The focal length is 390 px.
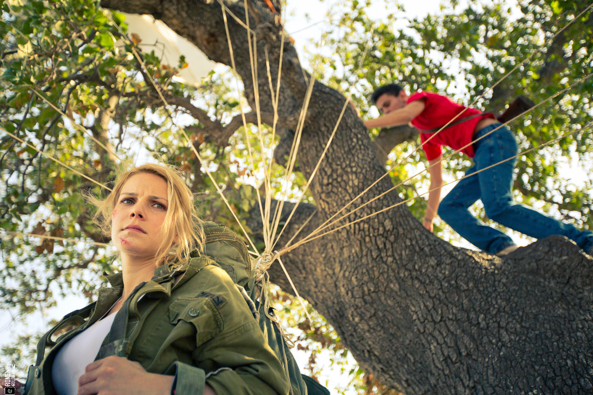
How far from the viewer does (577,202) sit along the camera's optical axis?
10.6 ft

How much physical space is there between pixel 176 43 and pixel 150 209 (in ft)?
10.1

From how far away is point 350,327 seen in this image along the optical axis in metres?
1.99

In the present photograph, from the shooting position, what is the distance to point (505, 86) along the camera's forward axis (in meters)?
3.31

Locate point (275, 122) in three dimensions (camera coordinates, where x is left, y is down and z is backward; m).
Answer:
(0.10, -0.35, -1.83)

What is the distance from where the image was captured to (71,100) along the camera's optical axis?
2.62 meters

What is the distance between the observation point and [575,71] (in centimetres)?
290

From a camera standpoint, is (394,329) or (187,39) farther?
(187,39)

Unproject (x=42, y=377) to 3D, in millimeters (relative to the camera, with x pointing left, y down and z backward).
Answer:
(607, 431, -928)

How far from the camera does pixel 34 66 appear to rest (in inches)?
82.2

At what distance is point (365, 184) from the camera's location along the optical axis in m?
2.13

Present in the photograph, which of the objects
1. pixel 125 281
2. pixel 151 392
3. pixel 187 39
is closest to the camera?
pixel 151 392

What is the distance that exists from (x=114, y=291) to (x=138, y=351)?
17.4 inches

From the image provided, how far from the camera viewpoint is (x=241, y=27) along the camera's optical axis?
8.59 feet

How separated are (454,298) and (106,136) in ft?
7.90

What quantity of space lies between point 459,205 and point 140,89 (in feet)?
7.17

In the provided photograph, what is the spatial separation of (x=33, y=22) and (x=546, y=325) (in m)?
2.75

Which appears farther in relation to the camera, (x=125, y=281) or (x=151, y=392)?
(x=125, y=281)

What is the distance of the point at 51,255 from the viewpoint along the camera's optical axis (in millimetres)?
2984

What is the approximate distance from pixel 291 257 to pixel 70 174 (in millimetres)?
1453

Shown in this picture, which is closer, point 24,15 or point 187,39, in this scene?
point 24,15

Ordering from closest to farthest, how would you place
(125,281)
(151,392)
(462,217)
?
(151,392) < (125,281) < (462,217)

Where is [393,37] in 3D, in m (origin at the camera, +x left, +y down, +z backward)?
(-0.92, -1.51, -3.66)
